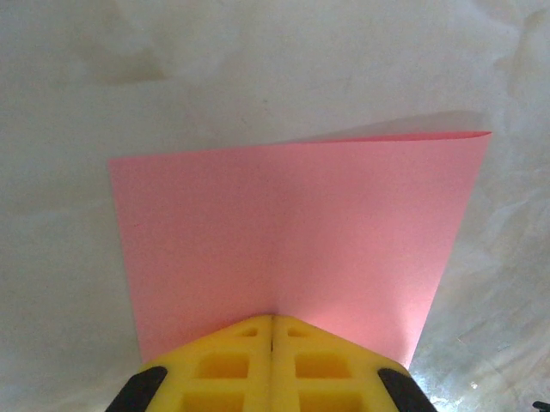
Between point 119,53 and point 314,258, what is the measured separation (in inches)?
2.50

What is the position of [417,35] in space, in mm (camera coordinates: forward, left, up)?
(75, -33, 39)

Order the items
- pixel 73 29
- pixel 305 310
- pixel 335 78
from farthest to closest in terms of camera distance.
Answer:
pixel 305 310, pixel 335 78, pixel 73 29

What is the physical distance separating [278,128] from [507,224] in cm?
11.1

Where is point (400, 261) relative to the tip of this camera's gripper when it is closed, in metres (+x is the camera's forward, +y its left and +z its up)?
(0.014, -0.041, 0.017)

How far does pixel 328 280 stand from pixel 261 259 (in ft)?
0.082

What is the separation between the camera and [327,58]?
0.223 ft

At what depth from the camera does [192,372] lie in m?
0.064

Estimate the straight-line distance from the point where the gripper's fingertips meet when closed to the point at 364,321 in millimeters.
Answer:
37

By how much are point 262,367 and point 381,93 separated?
6.4 cm

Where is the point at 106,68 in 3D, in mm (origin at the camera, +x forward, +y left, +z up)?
(52, 25, 22)

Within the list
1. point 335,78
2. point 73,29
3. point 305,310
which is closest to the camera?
point 73,29

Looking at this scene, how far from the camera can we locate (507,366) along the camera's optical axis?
0.665ft

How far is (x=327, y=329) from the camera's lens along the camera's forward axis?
0.347 feet

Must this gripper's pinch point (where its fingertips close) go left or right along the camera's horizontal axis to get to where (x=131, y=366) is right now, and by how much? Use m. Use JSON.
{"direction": "left", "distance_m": 0.033}

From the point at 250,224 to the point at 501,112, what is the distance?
83 millimetres

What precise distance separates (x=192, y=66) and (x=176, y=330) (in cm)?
5.8

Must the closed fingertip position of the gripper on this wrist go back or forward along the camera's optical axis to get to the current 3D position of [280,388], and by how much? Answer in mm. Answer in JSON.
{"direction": "back", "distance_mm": 36}

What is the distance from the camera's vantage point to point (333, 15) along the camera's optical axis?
0.065 metres

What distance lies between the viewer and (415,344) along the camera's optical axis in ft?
0.450

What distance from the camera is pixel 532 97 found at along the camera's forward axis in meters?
0.103

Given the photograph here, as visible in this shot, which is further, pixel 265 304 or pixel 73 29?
pixel 265 304

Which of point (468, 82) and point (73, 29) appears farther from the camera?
point (468, 82)

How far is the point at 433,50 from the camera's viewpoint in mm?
79

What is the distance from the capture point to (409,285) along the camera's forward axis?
0.116 metres

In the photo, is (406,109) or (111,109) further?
(406,109)

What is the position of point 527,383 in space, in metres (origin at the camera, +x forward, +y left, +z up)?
(0.239, -0.184, -0.124)
